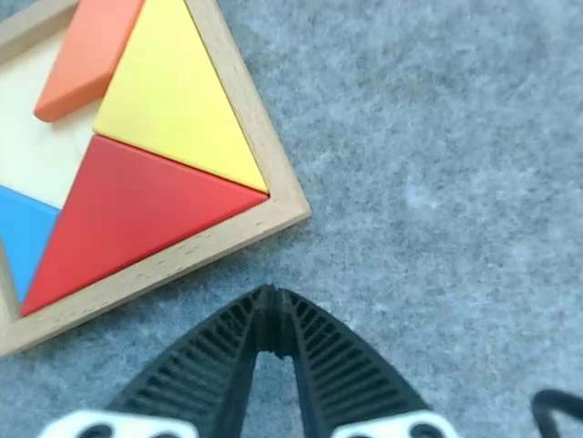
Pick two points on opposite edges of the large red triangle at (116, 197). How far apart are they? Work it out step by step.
Actual span ~ 4.5 cm
Edges: (90, 142), (145, 257)
Span in pixels = sqrt((145 - 90)**2 + (257 - 142)**2) = 127 px
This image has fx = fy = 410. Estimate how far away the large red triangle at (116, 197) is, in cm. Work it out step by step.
Depth = focal length * actual span / span in pixels = 410 * 4.5 / 127 = 14.5 cm
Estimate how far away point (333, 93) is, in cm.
14.3
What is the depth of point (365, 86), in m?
0.141
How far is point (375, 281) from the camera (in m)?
0.132
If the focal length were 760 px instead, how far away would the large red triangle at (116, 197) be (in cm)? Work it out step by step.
Depth = focal length * actual span / span in pixels = 760 * 4.5 / 127 = 26.9 cm
